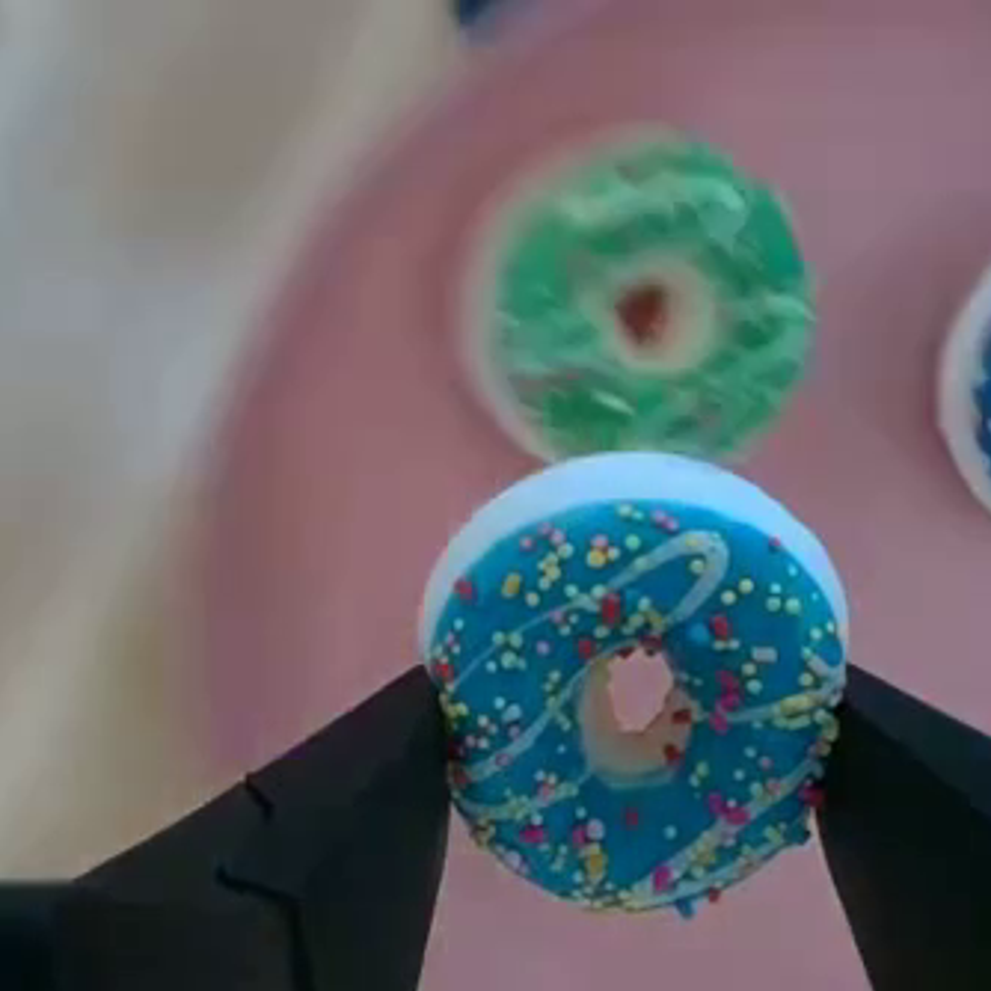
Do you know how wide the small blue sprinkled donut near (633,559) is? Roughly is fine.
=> 4 centimeters.
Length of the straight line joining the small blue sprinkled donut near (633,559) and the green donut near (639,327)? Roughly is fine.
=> 6 centimeters.
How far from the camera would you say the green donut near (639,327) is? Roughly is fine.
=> 13 centimeters.
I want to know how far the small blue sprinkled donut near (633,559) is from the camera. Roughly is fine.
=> 9 centimeters.
